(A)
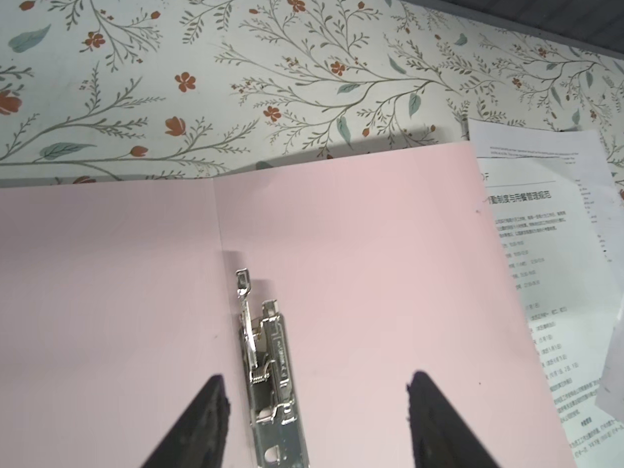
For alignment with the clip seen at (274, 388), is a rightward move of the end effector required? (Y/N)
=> N
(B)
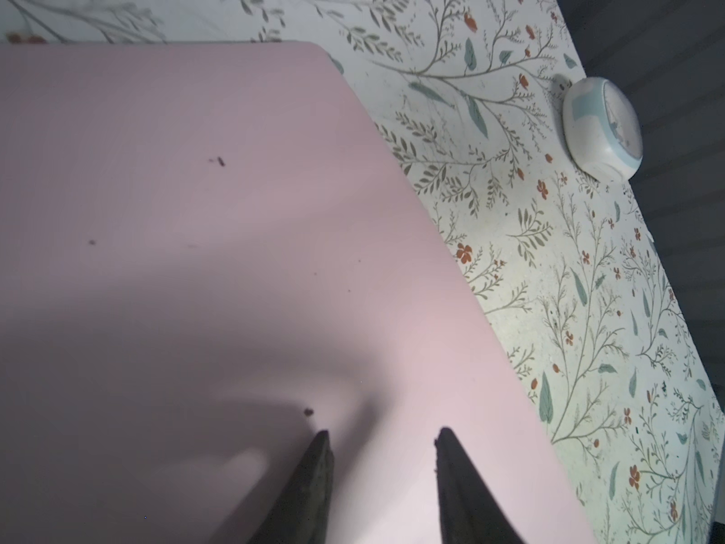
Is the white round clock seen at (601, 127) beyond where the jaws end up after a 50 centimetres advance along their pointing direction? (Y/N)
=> N
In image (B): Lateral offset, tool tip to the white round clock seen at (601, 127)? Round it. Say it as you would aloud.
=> right twenty-one centimetres
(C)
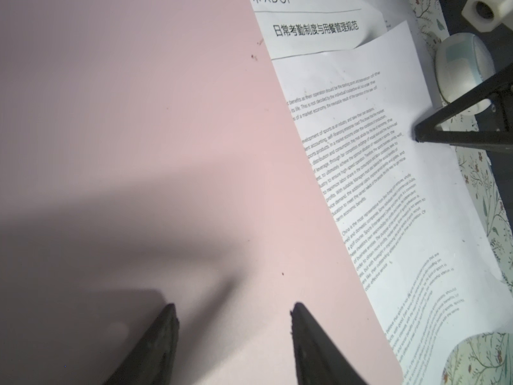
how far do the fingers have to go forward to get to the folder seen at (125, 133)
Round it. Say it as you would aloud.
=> three centimetres
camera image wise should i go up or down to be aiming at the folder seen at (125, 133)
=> up
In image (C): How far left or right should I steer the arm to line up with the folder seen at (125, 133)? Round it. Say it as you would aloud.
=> left five centimetres
